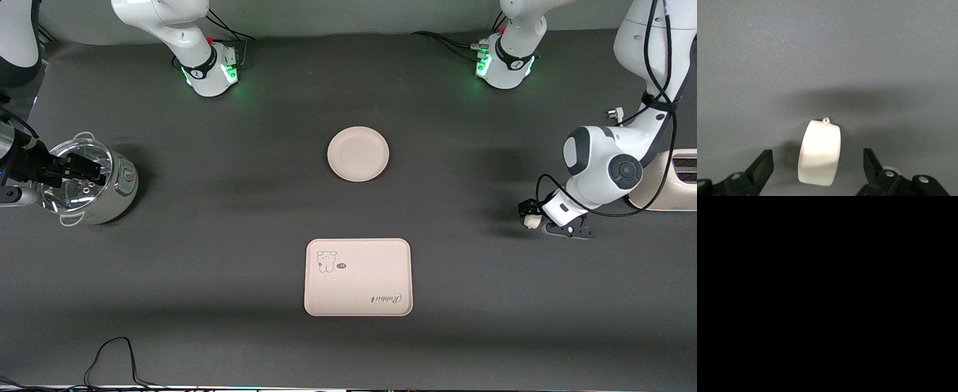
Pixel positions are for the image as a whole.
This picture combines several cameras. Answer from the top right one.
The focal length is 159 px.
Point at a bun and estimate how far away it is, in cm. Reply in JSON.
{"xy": [820, 153], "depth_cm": 14.5}
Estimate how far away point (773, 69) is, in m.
0.164
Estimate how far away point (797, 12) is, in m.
0.156
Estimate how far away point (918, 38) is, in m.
0.167
